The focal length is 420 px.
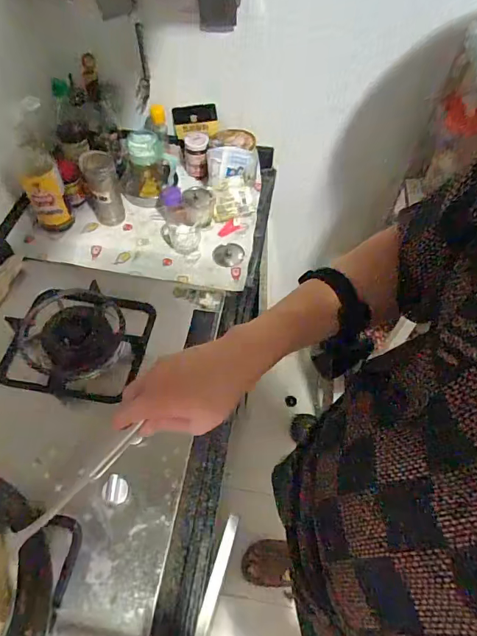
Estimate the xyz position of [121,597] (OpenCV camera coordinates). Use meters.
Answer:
(-0.154, 0.370, 0.556)

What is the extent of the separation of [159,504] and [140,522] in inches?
1.35

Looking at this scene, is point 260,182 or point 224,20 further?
point 260,182

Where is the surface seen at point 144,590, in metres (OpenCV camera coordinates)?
(-0.126, 0.367, 0.565)

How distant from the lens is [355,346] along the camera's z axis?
452 mm

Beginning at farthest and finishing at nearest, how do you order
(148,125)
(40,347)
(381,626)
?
(148,125)
(40,347)
(381,626)

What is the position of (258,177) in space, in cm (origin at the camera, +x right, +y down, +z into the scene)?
(4.9, -35.3, 105.6)

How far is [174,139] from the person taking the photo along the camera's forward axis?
1059 millimetres

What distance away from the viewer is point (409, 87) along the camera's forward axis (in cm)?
97.9

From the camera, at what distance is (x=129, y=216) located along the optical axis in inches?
38.50

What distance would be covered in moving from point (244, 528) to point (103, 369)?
90.9cm

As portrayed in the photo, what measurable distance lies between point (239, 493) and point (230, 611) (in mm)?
326

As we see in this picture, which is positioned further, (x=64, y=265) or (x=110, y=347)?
(x=64, y=265)

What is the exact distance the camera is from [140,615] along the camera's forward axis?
0.55 meters

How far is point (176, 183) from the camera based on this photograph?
99.1 cm

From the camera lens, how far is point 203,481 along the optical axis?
65.3cm

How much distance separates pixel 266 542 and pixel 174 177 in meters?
1.08

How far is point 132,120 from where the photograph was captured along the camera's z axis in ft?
3.62

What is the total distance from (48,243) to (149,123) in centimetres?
39.5

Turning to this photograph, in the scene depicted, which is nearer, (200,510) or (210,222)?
(200,510)

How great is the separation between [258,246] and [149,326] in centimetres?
31.7

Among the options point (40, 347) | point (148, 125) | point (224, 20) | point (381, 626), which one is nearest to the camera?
point (381, 626)

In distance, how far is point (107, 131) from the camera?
0.91 meters
